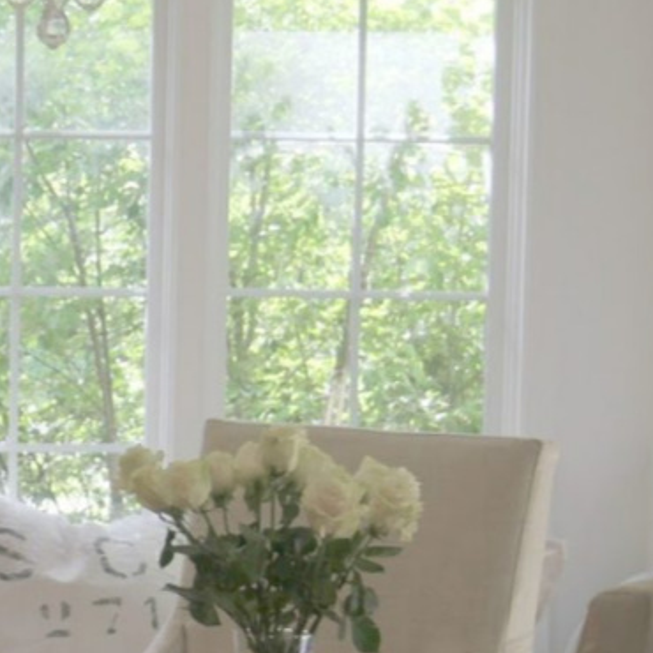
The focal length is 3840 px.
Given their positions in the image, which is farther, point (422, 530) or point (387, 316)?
point (387, 316)

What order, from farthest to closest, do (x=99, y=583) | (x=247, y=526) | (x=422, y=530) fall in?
(x=99, y=583) > (x=422, y=530) > (x=247, y=526)

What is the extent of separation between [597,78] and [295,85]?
24.8 inches

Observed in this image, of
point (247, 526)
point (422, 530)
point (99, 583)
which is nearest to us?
point (247, 526)

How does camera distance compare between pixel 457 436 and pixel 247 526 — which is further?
pixel 457 436

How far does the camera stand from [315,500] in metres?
4.56

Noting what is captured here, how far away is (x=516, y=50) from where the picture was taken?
806cm

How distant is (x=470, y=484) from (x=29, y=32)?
219 centimetres

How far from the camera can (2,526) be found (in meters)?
7.47

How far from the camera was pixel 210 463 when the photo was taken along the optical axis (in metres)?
4.66

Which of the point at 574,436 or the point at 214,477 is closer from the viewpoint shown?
the point at 214,477

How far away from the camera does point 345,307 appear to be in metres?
8.09

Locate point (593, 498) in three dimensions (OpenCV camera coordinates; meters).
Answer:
(0.55, 0.36, 7.96)

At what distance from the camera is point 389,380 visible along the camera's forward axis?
8.11 meters

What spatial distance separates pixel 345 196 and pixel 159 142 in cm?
41

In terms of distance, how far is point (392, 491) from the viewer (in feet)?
15.1

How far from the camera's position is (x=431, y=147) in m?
8.11

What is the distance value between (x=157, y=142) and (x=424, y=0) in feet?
2.09

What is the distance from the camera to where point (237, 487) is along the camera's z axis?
4.70m

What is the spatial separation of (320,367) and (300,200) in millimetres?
354

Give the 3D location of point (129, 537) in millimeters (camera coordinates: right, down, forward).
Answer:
(-385, 412, 7500)

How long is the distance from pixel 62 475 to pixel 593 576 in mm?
1131

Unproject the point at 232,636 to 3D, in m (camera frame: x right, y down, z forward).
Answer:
(-0.16, 0.51, 6.34)
